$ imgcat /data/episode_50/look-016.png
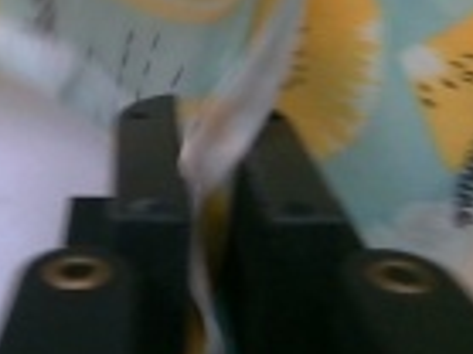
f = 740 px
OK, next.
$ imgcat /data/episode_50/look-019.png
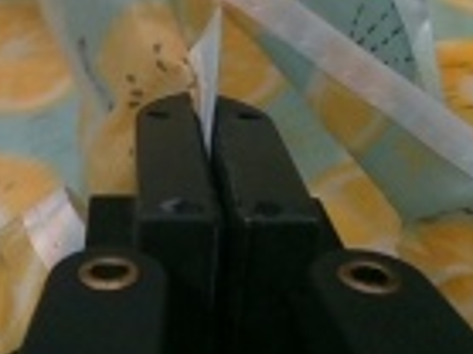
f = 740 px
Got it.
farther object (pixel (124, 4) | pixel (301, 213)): pixel (124, 4)
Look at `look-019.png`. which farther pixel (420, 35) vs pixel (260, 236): pixel (420, 35)
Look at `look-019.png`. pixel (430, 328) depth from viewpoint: 6.7 centimeters
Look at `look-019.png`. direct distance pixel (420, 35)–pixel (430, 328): 8.9 centimeters
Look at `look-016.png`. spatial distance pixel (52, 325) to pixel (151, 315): 1.4 centimeters
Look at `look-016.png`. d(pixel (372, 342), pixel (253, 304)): 1.6 centimeters
